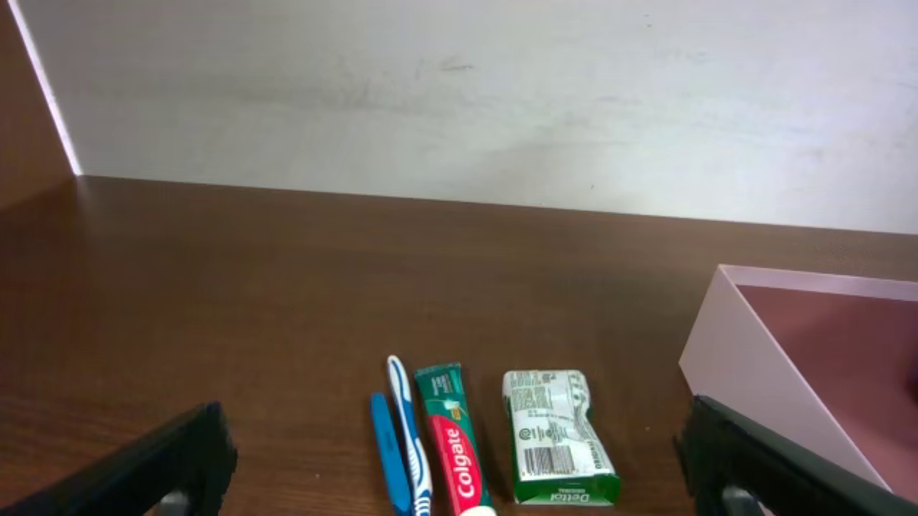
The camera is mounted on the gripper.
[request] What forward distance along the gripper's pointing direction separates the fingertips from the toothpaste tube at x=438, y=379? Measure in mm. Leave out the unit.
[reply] 186
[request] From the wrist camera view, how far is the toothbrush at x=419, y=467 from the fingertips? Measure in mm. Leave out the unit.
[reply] 189
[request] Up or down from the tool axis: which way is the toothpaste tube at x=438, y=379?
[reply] down
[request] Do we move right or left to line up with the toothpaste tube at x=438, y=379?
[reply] left
